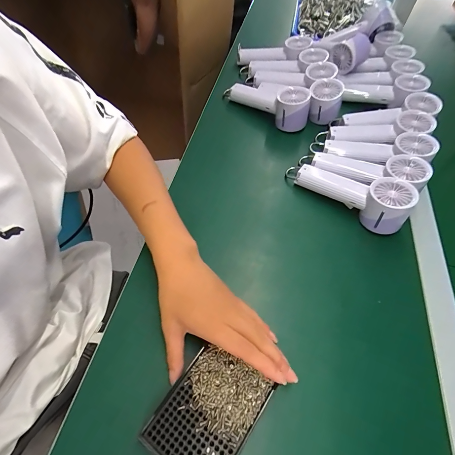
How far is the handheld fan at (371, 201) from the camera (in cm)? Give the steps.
Endpoints: (285, 175), (419, 196)
Actual size ≈ 21.5 cm
Apparent size = √((419 − 285)² + (196 − 175)²) = 136 px
Focal length ≈ 280 px
Depth = focal length × actual size ÷ apparent size = 280 × 21.5 ÷ 136 = 44.3 cm
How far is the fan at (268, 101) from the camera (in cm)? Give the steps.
Endpoints: (222, 97), (310, 105)
Actual size ≈ 18.3 cm
Apparent size = √((310 − 222)² + (105 − 97)²) = 88 px
Depth = focal length × actual size ÷ apparent size = 280 × 18.3 ÷ 88 = 58.2 cm
